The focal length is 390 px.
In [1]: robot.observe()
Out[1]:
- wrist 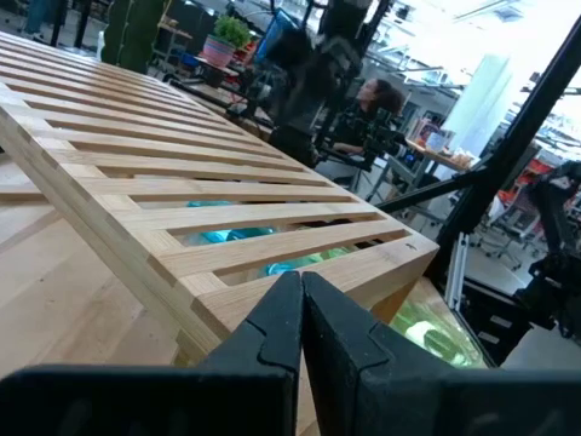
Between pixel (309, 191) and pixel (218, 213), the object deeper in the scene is pixel (309, 191).
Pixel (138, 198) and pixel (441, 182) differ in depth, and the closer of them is pixel (138, 198).
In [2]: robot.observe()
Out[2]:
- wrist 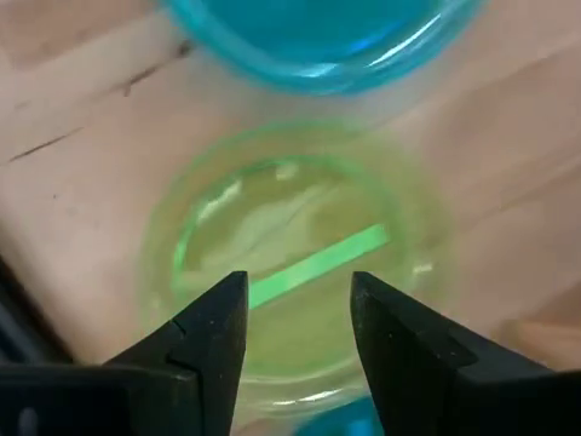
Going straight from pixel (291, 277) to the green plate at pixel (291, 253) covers 0.013 m.
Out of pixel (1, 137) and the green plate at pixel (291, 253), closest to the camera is pixel (1, 137).
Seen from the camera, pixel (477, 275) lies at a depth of 0.224 m.
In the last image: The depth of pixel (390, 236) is 0.206 m.
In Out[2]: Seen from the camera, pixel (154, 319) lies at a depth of 0.192 m.
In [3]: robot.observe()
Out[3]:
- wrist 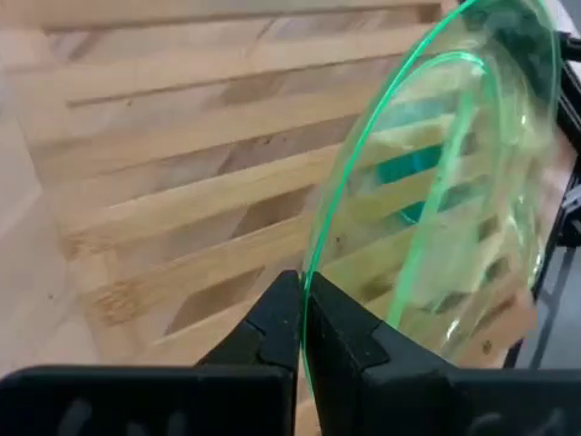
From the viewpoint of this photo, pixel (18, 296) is 0.259 m away.
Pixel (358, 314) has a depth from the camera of 0.078 m.
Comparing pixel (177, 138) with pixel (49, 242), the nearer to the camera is pixel (49, 242).
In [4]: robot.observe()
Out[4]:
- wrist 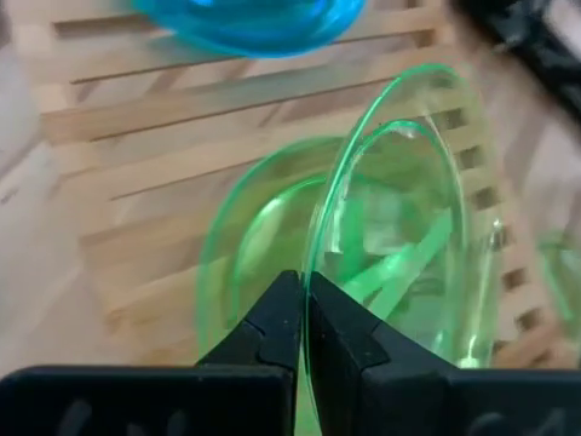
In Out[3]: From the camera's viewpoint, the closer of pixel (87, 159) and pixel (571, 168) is pixel (87, 159).
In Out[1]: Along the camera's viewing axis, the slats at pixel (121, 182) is 0.165 m out.
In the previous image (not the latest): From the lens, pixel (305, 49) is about 0.401 m away.
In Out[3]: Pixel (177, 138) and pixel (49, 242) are 0.128 m apart.
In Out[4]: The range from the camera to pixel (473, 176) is 0.256 m.
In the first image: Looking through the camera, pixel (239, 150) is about 0.322 m away.
